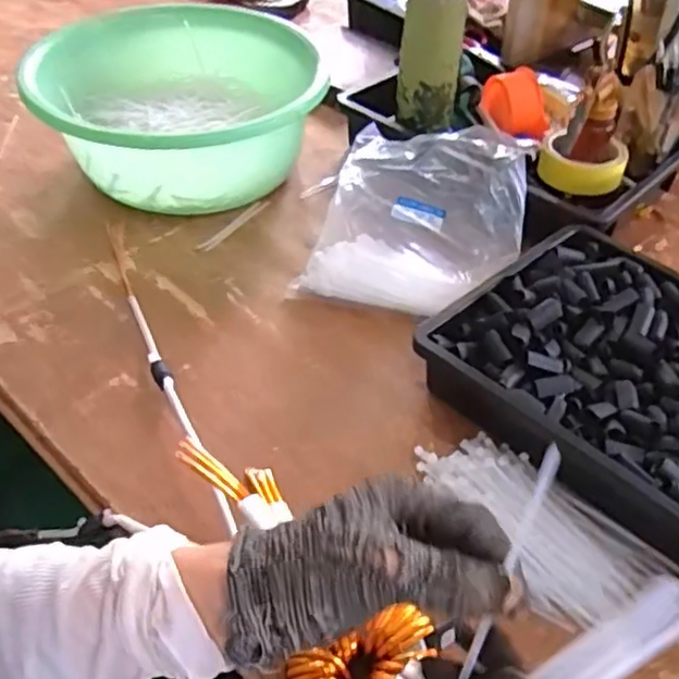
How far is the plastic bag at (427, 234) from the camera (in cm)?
71.5
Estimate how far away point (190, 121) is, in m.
0.74
